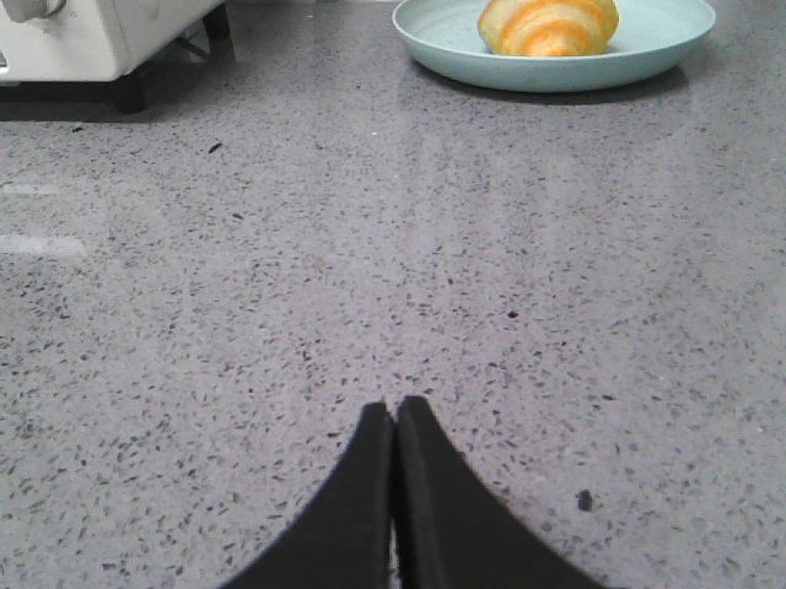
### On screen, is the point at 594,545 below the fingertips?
yes

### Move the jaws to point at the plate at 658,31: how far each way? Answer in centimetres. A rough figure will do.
right by 18 and up by 9

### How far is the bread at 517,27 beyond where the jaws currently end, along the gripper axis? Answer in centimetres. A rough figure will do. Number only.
29

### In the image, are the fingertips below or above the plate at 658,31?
below

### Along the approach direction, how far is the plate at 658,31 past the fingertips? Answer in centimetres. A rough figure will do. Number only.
34

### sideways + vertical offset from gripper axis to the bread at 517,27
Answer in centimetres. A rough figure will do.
right by 7 and up by 9

